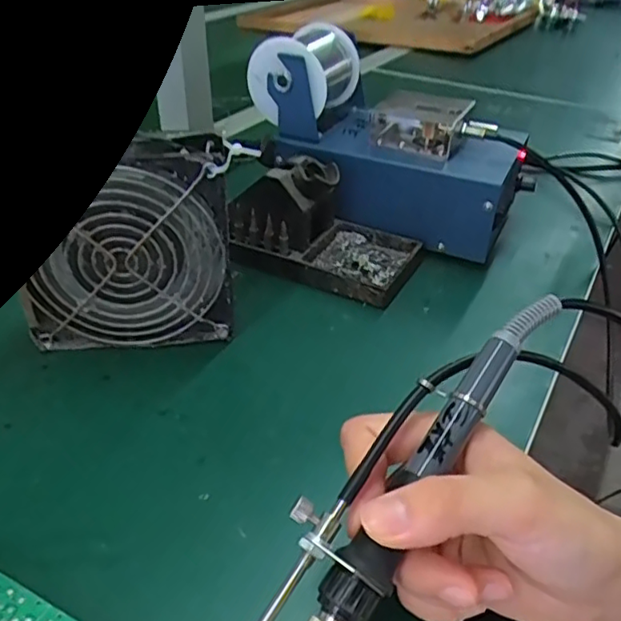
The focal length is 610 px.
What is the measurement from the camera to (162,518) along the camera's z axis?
281 millimetres

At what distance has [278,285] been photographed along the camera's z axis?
43.3 cm

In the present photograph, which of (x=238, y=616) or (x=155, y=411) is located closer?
(x=238, y=616)

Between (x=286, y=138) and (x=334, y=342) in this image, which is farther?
(x=286, y=138)

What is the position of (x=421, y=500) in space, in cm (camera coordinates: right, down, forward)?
(3.6, 6.2, 20.0)

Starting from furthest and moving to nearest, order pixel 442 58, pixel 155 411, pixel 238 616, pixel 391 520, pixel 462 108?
pixel 442 58 > pixel 462 108 > pixel 155 411 > pixel 238 616 > pixel 391 520

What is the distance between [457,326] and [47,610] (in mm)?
282

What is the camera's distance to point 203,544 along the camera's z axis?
0.891 ft

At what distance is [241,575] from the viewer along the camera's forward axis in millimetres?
261

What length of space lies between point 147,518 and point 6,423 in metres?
0.103

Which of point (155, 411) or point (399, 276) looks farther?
point (399, 276)

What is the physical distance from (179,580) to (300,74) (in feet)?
1.143

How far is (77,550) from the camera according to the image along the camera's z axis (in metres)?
0.266

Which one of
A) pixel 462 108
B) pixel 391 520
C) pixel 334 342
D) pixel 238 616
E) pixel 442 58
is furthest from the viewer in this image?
pixel 442 58

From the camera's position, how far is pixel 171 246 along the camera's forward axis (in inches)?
13.30

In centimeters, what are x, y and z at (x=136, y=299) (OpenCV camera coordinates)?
(-10.1, -0.6, 35.4)

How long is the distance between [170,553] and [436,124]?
1.151 ft

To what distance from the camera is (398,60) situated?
1.043 metres

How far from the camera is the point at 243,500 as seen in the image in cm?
29.0

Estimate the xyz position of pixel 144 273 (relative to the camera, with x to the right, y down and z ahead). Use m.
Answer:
(-0.094, -0.021, 0.345)

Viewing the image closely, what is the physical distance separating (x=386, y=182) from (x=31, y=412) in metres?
0.285

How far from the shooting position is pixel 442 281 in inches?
17.29

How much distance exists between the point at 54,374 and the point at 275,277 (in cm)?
16.2
